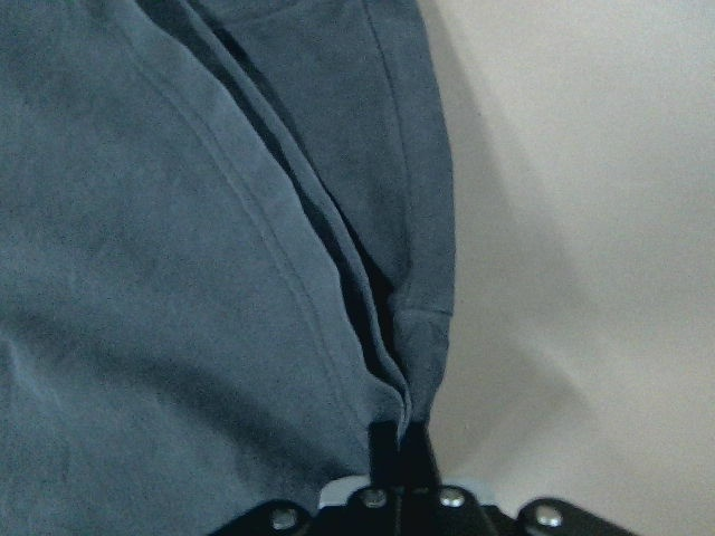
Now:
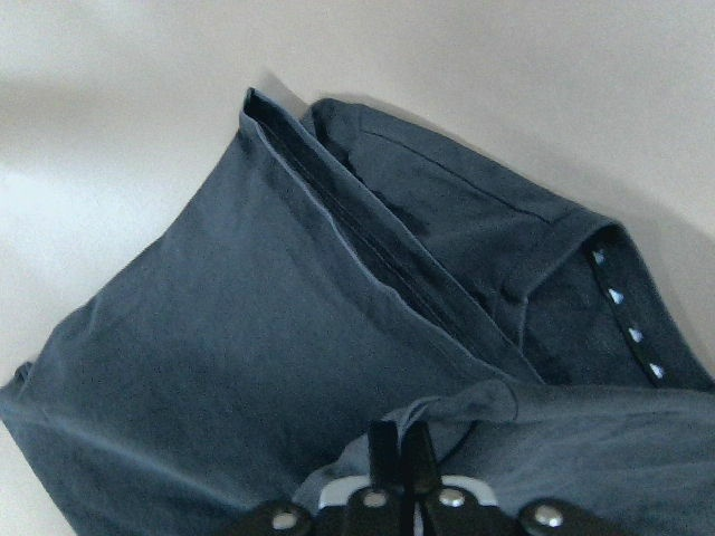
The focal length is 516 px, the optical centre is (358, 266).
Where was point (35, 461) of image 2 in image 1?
out of view
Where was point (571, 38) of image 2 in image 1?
out of view
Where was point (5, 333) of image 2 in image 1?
out of view
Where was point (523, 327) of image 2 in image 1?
out of view
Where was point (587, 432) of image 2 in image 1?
out of view
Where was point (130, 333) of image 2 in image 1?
out of view
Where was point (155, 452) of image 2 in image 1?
out of view
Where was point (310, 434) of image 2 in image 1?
out of view
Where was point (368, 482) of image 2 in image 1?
on the gripper
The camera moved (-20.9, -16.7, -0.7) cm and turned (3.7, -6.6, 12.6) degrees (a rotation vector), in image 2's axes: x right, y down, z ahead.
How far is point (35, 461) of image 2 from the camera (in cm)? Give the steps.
In image 1: out of view, so can't triangulate
Estimated depth ≈ 36.3 cm
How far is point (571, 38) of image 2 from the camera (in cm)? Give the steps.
In image 1: out of view, so can't triangulate
Estimated depth ≈ 25.4 cm
